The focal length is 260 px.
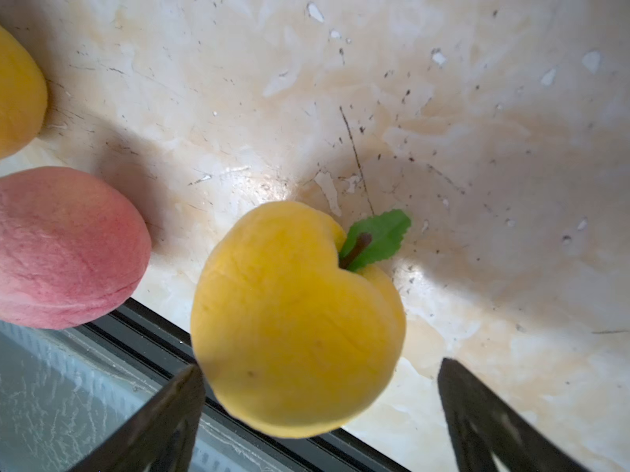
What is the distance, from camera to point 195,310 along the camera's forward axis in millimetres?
89

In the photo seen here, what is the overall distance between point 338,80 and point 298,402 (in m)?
0.111

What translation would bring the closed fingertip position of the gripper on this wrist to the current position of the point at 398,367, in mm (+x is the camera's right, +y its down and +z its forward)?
(43, 20, 51)

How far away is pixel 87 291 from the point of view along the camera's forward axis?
0.124 meters

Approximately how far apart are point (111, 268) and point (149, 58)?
0.320ft

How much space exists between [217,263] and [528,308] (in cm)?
13.2

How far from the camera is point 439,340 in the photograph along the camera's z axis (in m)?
0.134

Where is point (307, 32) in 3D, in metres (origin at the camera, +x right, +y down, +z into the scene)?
(-0.003, -0.077, 0.106)

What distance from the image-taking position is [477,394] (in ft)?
0.249

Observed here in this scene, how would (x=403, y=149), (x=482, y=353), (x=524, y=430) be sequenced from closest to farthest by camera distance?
(x=524, y=430) < (x=403, y=149) < (x=482, y=353)

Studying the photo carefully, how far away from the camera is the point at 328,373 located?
0.078 meters

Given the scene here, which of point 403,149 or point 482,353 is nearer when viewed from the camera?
point 403,149

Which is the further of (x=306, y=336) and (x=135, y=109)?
(x=135, y=109)

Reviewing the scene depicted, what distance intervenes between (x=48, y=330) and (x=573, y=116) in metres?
0.385

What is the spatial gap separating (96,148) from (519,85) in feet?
0.705

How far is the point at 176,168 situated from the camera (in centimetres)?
14.7

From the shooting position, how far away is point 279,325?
0.078 m

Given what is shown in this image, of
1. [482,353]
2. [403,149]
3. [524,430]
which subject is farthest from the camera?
[482,353]

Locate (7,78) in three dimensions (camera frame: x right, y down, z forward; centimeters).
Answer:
(-14.9, -7.1, 13.0)

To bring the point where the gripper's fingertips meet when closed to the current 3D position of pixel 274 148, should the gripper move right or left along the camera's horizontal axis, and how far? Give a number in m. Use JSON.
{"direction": "left", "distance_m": 0.022}

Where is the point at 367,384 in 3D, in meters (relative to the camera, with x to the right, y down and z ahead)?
(0.016, 0.042, 0.082)

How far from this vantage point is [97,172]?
0.546ft

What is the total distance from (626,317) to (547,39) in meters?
0.107

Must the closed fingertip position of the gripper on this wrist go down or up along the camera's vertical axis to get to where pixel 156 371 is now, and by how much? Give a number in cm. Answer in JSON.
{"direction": "down", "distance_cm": 5.4}

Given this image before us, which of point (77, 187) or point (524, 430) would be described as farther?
point (77, 187)

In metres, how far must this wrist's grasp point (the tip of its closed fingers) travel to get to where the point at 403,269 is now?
0.060

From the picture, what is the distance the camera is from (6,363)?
303 millimetres
